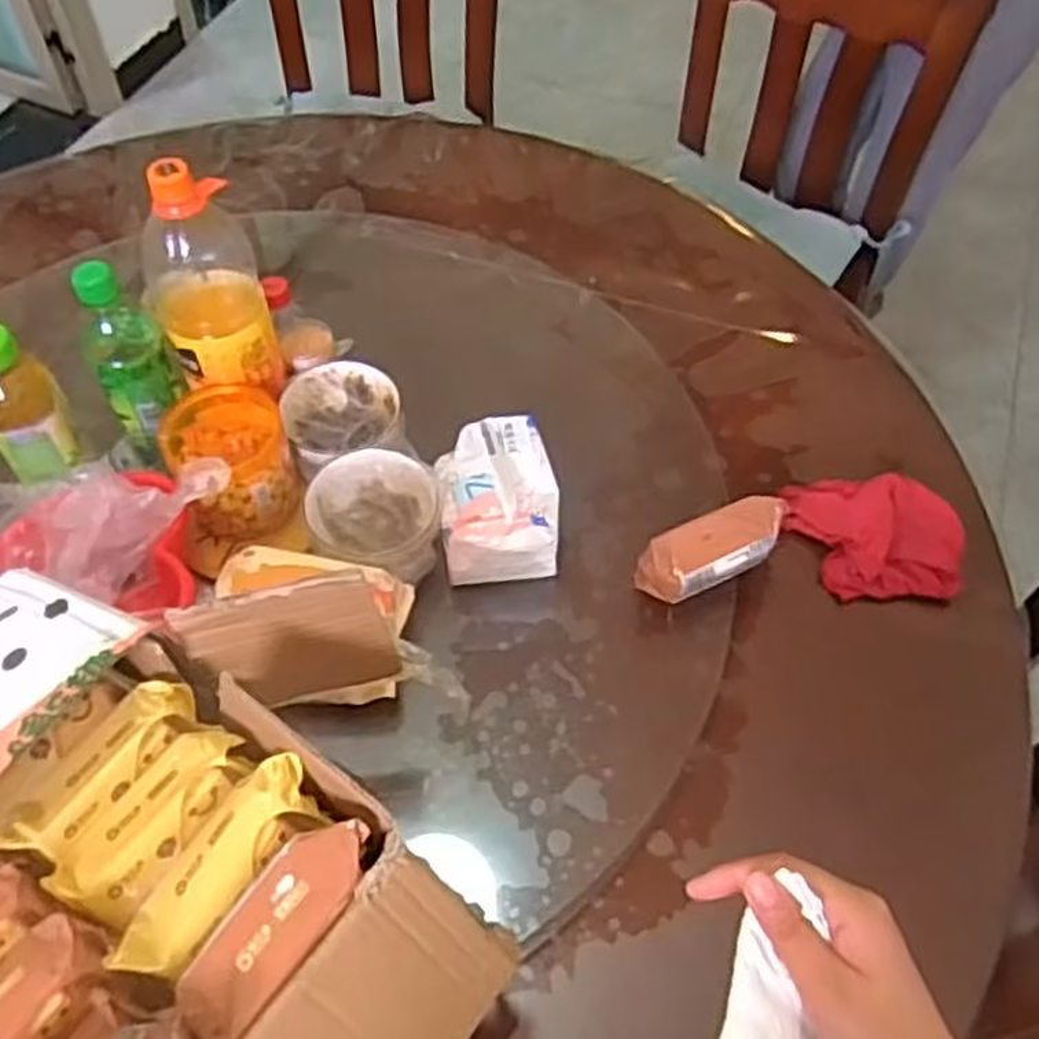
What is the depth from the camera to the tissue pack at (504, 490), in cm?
82.6
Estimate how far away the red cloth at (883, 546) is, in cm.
87.1
